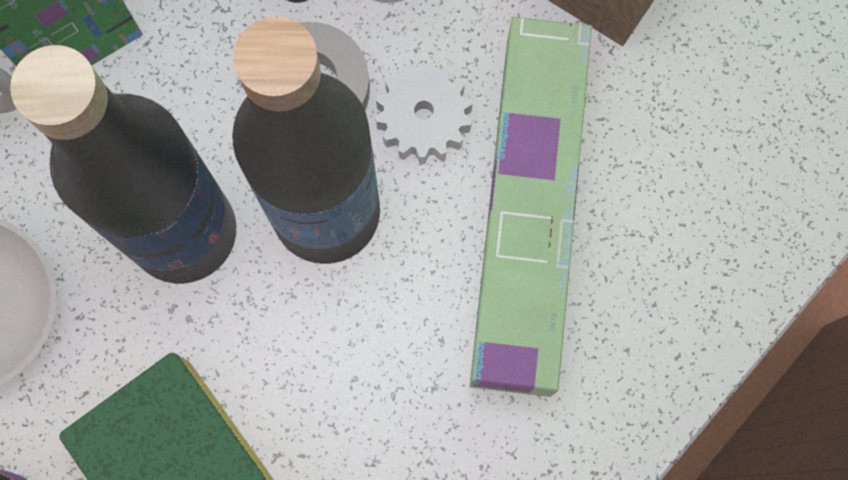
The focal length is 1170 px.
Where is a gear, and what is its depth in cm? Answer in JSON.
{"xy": [416, 99], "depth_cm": 64.4}
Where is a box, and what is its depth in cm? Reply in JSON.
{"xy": [532, 209], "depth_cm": 60.6}
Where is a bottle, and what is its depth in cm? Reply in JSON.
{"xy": [304, 145], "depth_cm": 47.1}
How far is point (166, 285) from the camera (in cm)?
63.6
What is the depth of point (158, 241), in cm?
53.9
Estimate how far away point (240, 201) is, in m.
0.65
